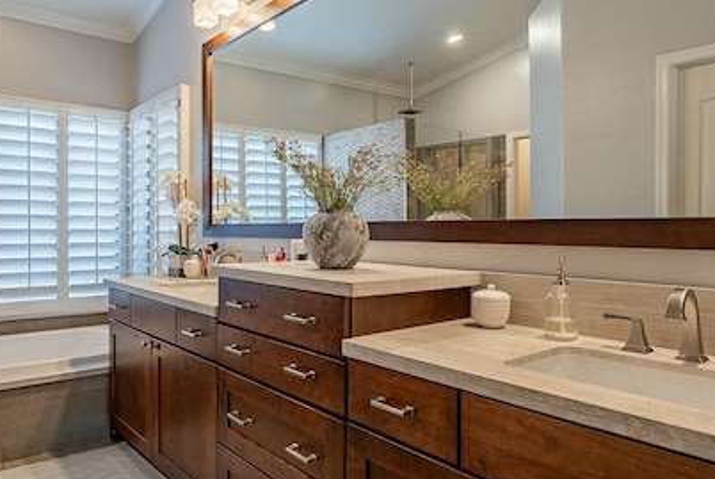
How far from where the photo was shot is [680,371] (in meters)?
1.24

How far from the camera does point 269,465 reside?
5.38 ft

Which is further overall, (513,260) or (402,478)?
(513,260)

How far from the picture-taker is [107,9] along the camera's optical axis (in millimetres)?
3624

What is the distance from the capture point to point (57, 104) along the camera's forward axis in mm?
3555

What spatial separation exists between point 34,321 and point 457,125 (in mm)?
3162

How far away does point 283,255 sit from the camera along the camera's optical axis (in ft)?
8.19

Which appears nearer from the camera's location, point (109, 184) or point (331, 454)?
point (331, 454)

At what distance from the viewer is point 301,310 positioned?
59.9 inches

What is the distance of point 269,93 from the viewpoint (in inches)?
104

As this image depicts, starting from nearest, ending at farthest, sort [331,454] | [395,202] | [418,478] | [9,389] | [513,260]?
[418,478] < [331,454] < [513,260] < [395,202] < [9,389]

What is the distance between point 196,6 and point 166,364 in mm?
1981

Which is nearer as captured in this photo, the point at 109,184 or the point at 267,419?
the point at 267,419

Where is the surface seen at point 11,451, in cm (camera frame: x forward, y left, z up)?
(247, 176, -108)

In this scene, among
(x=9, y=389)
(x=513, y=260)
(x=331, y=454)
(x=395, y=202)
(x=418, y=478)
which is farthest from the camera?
(x=9, y=389)

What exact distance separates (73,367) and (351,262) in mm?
1887

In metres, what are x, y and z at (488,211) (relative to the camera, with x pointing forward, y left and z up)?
(1.77, -0.41, 0.09)

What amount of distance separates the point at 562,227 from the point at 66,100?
11.6 ft

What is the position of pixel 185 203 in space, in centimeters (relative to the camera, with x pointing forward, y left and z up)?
(299, 102, 21)

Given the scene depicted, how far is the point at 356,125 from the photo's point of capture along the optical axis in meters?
2.19

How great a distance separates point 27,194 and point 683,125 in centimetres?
367

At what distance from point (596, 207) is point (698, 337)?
0.41 meters

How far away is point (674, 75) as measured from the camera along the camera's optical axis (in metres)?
1.36
